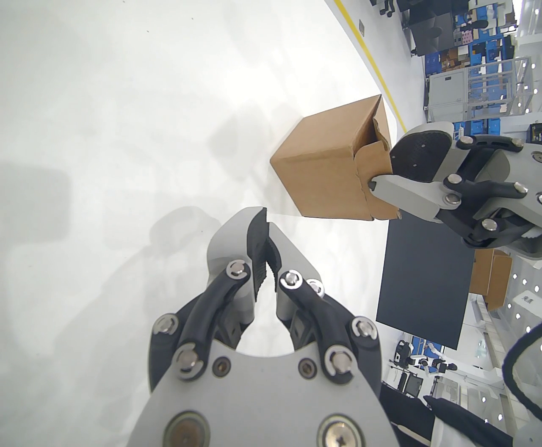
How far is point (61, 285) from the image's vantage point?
0.307 ft

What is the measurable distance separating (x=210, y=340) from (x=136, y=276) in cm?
8.2

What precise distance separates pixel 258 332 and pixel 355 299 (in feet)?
0.900

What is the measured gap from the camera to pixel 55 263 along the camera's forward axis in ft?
0.300

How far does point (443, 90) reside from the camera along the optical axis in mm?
4362

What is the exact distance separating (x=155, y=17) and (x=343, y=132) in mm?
145

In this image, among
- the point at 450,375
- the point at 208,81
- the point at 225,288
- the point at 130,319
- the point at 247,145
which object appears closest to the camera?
the point at 225,288

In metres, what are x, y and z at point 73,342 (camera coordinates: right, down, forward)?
(-0.100, 0.061, 0.098)

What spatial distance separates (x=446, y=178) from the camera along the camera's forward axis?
0.124 meters

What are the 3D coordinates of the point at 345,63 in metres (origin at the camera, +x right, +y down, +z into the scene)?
(0.119, -0.240, 0.286)

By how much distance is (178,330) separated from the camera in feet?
0.226

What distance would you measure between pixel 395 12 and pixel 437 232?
3837mm

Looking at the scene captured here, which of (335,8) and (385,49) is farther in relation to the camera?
(385,49)

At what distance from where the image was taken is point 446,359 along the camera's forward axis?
4395mm

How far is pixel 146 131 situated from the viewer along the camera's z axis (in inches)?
4.57

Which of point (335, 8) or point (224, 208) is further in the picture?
point (335, 8)

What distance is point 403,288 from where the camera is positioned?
94.1 cm

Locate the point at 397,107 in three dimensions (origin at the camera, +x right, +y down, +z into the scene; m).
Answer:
(1.992, -1.780, 2.916)

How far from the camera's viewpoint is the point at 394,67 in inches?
105.17

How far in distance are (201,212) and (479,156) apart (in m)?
0.202

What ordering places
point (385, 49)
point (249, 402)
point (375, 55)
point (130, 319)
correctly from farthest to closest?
point (385, 49) > point (375, 55) > point (130, 319) > point (249, 402)

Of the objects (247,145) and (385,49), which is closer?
(247,145)

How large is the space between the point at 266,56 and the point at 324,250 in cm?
23.6
